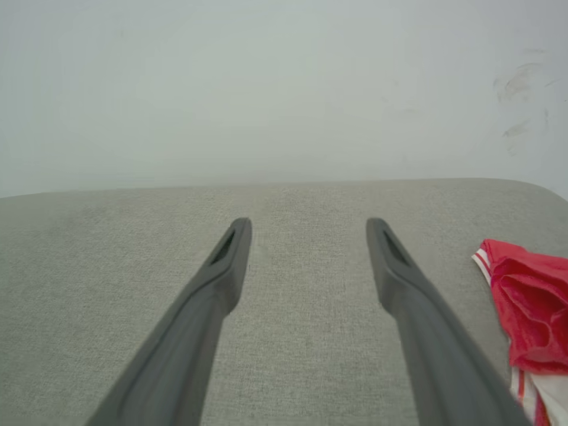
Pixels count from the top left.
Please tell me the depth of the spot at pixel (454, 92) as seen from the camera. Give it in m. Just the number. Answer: 0.519
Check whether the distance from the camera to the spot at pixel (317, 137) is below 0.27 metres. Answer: No.
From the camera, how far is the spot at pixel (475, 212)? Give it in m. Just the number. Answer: 0.347
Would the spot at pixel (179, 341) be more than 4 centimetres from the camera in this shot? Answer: Yes.
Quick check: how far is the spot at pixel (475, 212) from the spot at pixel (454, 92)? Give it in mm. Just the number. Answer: 296
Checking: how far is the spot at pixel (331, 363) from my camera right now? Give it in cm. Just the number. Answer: 21.2
